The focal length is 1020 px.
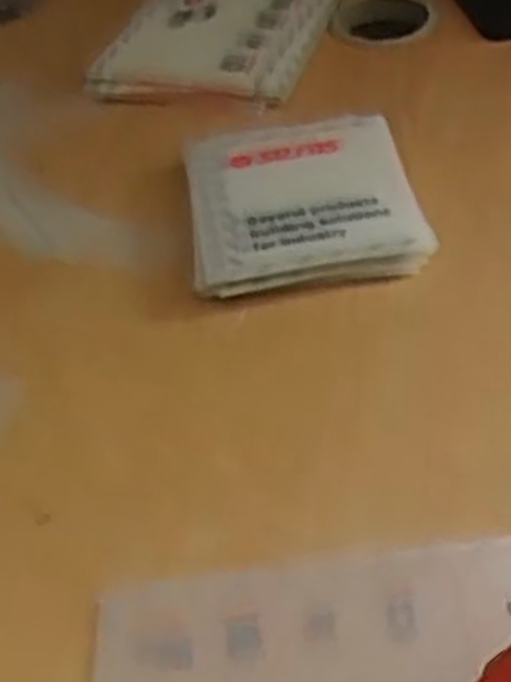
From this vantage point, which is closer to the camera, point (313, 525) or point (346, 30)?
point (313, 525)

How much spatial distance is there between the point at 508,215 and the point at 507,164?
0.043m

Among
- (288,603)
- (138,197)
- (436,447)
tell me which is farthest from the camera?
(138,197)

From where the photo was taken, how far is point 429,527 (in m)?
0.359

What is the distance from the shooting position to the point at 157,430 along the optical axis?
1.338 feet

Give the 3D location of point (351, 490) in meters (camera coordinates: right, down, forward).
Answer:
(0.036, 0.055, 0.375)

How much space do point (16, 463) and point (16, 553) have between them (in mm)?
41

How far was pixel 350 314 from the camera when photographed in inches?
17.23

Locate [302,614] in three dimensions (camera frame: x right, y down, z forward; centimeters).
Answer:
(1.6, 9.0, 33.7)

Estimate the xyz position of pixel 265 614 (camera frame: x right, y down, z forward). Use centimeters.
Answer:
(0.4, 9.0, 33.8)

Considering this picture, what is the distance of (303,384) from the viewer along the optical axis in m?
0.417

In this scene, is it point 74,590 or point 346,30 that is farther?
point 346,30

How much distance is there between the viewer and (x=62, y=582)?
1.184ft

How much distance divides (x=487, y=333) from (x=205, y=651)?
0.574 ft

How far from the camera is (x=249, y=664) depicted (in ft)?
1.074

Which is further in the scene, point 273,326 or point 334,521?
point 273,326

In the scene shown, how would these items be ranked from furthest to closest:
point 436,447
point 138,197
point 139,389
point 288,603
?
point 138,197
point 139,389
point 436,447
point 288,603

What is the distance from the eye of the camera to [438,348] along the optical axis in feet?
1.369

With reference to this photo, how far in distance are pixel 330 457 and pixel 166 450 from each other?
0.064 metres

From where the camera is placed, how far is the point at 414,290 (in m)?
0.439

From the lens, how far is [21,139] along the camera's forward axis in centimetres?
56.0

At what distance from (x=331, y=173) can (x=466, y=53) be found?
0.508 ft

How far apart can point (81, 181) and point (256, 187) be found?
0.342ft
